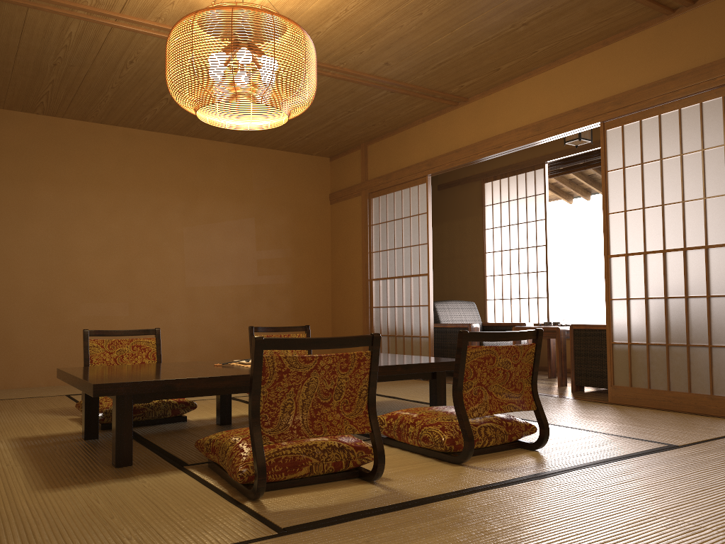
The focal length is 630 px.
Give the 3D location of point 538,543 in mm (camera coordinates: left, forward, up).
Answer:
(-466, 1663, -686)

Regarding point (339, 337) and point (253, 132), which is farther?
point (253, 132)

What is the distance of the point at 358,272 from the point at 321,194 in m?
1.13

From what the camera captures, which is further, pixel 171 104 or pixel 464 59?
pixel 171 104

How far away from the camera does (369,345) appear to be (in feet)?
7.47

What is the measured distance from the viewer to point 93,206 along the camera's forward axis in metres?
6.02

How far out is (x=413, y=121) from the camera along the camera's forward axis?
20.1ft

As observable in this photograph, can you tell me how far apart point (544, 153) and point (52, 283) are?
519cm

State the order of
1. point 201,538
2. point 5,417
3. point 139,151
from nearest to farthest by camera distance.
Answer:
1. point 201,538
2. point 5,417
3. point 139,151

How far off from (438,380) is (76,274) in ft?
13.0

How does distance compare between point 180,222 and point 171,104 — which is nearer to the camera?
point 171,104

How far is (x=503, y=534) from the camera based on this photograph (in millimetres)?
1737

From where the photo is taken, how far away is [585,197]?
8.39m

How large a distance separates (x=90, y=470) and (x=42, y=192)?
4059mm

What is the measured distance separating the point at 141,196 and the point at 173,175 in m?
0.40

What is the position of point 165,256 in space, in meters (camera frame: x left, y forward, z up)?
(2.00, 6.36, 0.28)

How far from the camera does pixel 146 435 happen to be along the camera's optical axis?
3283mm

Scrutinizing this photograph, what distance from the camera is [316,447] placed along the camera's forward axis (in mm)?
2295

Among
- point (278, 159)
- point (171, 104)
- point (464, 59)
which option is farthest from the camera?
point (278, 159)

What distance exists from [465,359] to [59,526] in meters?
1.54

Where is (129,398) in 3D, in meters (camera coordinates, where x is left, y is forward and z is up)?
(0.97, 2.61, -0.47)

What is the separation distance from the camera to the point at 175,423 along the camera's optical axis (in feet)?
11.9

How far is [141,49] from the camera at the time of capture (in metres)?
4.41
